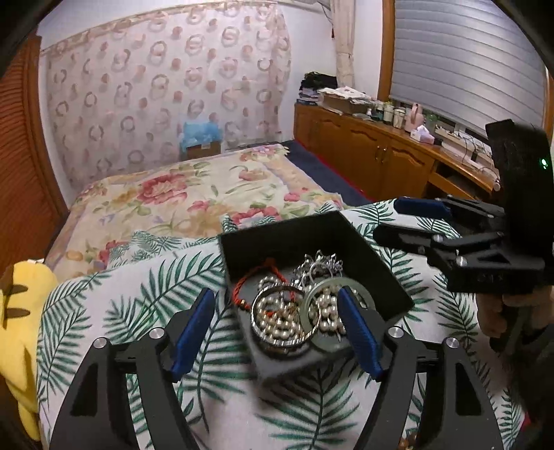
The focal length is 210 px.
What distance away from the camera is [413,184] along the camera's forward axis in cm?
109.3

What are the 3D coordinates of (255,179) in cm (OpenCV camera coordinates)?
(-10.1, -26.9, 99.0)

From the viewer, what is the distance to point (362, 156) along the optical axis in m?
1.39

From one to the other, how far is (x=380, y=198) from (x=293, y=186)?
78.1cm

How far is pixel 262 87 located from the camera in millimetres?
1619

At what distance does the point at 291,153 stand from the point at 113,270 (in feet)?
4.01

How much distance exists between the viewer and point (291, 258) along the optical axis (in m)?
0.23

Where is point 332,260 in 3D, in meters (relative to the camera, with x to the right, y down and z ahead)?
(0.059, 0.027, 0.221)

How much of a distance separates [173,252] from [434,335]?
31.4 centimetres

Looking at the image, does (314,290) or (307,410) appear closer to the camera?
(307,410)

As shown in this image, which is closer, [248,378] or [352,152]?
[248,378]

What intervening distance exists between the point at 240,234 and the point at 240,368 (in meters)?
0.12

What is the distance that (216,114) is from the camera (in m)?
1.64

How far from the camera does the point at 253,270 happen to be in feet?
0.72

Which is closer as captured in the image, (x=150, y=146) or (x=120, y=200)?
(x=120, y=200)

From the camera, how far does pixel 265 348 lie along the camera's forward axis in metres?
0.16

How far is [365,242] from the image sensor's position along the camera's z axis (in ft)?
0.60

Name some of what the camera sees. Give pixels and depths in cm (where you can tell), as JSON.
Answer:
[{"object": "black box", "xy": [313, 242], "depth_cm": 22.4}, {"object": "floral blanket", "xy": [194, 187], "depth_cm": 93.3}, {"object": "red braided cord", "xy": [256, 280]}, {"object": "pale green ring-shaped bangle", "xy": [327, 341]}, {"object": "pearl strand", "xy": [277, 318]}, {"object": "leaf-print cloth", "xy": [145, 294], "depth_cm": 19.2}]
